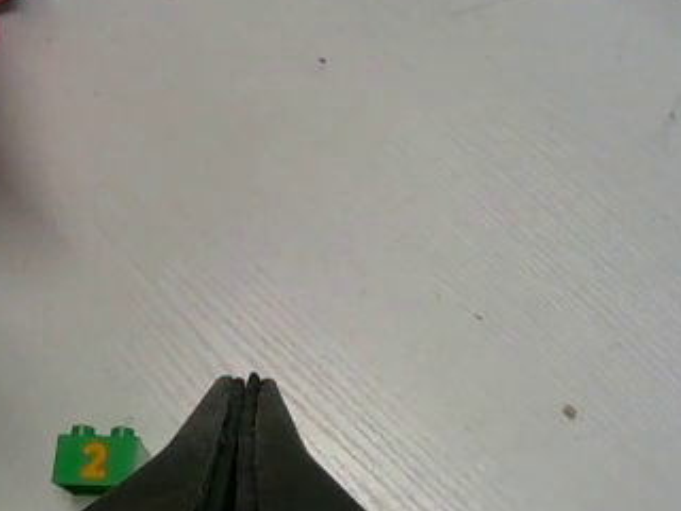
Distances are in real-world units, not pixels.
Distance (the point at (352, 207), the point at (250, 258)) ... 2.1 inches
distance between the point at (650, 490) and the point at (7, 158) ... 12.9 inches
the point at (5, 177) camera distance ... 15.4 inches
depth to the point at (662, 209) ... 15.8 inches
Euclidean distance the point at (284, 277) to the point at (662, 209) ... 7.1 inches
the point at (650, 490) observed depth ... 13.6 inches
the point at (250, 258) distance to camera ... 15.0 inches
